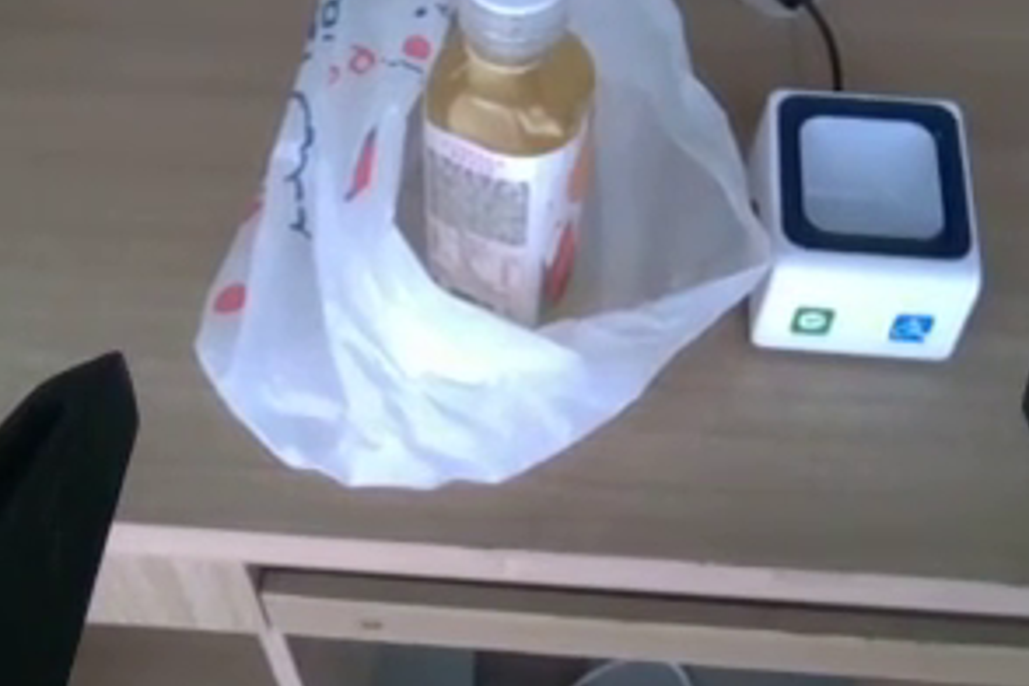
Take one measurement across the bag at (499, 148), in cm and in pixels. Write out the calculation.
Real span ≈ 21.5 cm
Edges: (300, 75), (766, 247)
Span in pixels = sqrt((766 - 300)^2 + (247 - 75)^2) = 497 px
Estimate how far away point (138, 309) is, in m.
0.556
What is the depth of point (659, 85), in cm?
57.4
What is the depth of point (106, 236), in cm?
58.2
